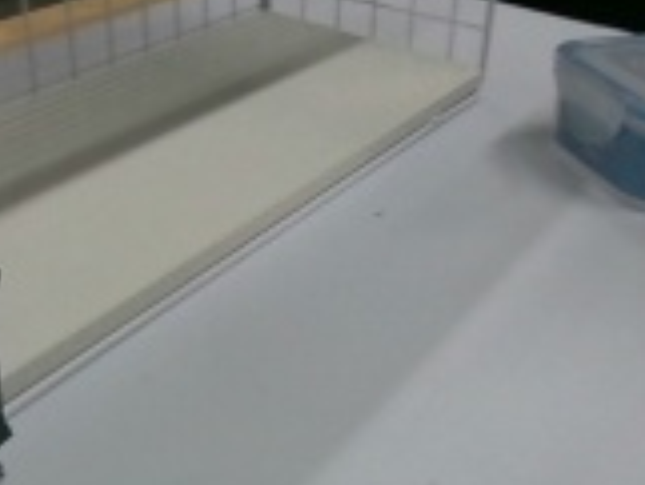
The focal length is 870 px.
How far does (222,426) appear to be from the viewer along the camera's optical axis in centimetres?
26.3

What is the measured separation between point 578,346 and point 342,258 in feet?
0.314

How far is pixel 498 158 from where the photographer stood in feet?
1.392

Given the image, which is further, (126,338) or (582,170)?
(582,170)

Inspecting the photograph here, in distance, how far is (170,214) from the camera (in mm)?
338

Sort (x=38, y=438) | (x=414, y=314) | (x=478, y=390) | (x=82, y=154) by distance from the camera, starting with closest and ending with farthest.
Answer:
1. (x=38, y=438)
2. (x=478, y=390)
3. (x=414, y=314)
4. (x=82, y=154)

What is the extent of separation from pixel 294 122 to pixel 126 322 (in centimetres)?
15.6

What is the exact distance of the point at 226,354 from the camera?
0.290 metres

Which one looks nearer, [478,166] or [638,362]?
[638,362]

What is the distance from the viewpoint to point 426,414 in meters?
0.271

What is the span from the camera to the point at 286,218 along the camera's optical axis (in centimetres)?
36.0

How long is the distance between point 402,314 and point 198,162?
0.118 metres

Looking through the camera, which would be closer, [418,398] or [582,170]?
[418,398]

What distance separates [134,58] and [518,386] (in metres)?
0.293

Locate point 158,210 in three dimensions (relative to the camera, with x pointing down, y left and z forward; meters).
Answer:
(-0.013, 0.064, 0.341)

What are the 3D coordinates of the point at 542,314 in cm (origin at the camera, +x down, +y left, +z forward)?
(2.6, -8.1, 31.8)

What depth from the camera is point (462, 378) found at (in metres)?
0.287

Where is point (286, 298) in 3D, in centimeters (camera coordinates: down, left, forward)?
(2.0, 1.3, 31.9)

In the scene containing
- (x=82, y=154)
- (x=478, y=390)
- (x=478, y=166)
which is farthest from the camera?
(x=478, y=166)

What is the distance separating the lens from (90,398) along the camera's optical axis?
27.0 centimetres

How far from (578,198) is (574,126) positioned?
3.7 cm

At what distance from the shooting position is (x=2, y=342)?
10.58 inches

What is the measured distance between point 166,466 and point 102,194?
0.447 ft
